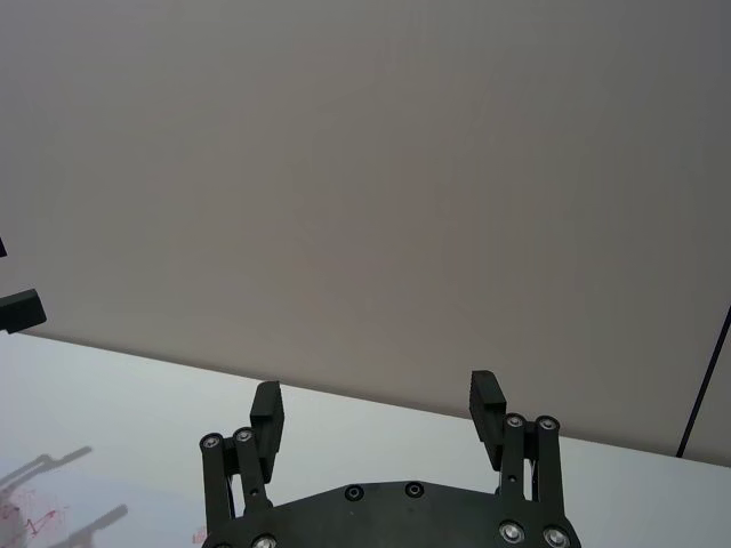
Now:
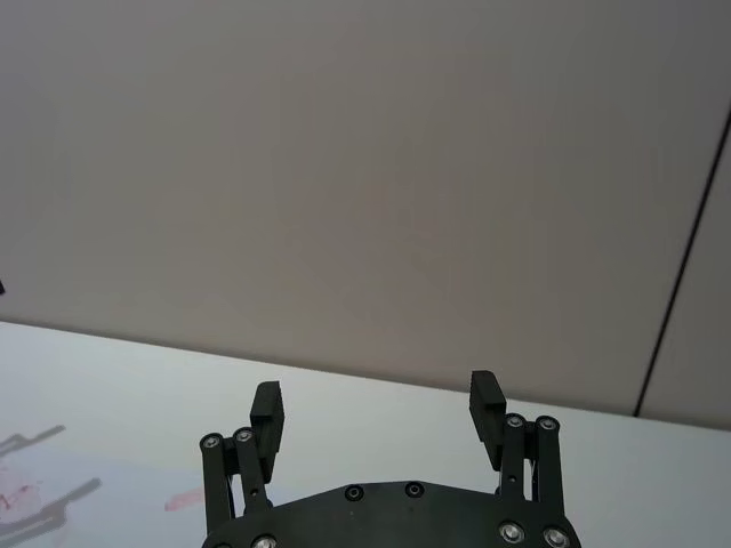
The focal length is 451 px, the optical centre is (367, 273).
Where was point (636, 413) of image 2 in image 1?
[679, 454]
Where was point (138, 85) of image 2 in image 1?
[176, 106]
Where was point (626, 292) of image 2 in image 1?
[670, 328]
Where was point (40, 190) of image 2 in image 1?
[75, 207]
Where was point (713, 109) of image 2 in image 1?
out of view
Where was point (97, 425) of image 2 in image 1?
[124, 448]
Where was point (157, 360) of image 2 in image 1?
[183, 380]
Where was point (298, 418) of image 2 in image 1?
[326, 447]
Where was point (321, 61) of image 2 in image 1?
[361, 86]
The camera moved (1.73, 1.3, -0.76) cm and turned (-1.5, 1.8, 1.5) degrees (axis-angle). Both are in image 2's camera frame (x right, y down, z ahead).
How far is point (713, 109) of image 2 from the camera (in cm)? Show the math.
Match in image 1: out of view, so can't triangulate
Depth: about 32.4 cm
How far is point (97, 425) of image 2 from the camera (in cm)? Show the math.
Match in image 1: (124, 448)
Lens distortion: small
With the camera's turn undone = (124, 448) rotated by (1.5, -1.8, -1.5) degrees = (113, 444)
Parallax in y = 444 - 425 = 19 px
Pixels from centre = 444 - 273 = 171 px
Depth = (focal length * move down - pixels from centre * move ahead) / parallax = (451 * 1.3 - 171 * (-0.76)) / 19 = (586.3 - (-129.96)) / 19 = 716.26 / 19 = 37.7 cm
